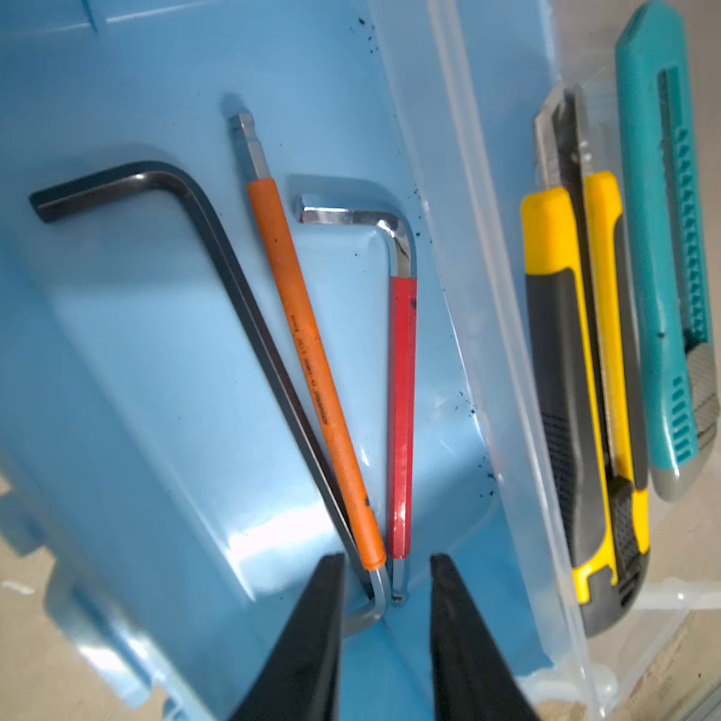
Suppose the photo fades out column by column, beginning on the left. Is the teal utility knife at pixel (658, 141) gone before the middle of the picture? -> no
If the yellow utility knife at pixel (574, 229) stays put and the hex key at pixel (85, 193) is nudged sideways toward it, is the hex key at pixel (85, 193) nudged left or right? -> right
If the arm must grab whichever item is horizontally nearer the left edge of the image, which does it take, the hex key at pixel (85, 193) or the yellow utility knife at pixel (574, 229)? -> the hex key
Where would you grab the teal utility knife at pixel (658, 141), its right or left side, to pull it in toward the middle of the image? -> left
